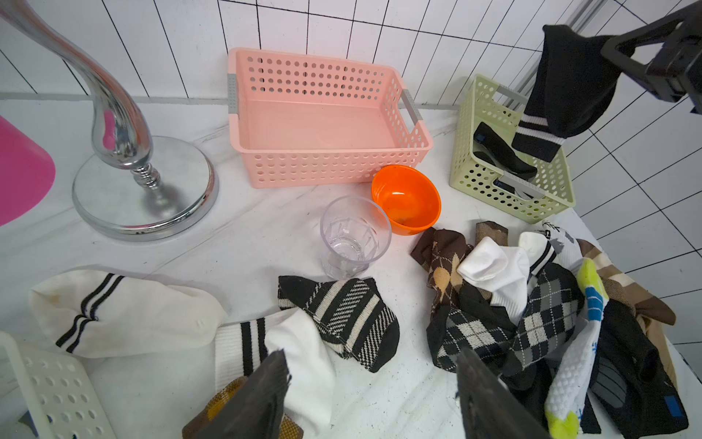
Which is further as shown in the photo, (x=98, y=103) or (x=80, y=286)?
(x=80, y=286)

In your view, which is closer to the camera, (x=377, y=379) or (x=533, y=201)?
(x=377, y=379)

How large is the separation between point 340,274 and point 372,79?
1.234 ft

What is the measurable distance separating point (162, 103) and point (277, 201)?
0.867 ft

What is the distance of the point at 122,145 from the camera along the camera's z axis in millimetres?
253

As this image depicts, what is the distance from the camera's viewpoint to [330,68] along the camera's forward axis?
45.3 cm

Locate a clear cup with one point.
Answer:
[354,235]

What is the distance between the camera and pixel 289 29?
0.411 meters

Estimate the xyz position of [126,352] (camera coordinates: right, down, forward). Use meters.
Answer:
(-0.232, 0.121, 0.241)

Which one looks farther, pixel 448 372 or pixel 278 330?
pixel 448 372

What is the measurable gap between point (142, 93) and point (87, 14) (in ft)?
0.337

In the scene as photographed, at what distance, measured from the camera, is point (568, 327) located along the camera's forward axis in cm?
33.7

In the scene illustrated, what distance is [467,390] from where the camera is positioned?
3.24 inches

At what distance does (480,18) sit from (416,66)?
0.141 meters

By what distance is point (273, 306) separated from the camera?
297 millimetres

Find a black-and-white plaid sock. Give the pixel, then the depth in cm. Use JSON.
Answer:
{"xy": [341, 308], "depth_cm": 29.2}

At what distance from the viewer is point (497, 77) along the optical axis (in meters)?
0.637

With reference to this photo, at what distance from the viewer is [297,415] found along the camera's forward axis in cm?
23.3

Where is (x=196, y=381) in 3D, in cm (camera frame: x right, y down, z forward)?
(-16.7, 15.1, 24.6)
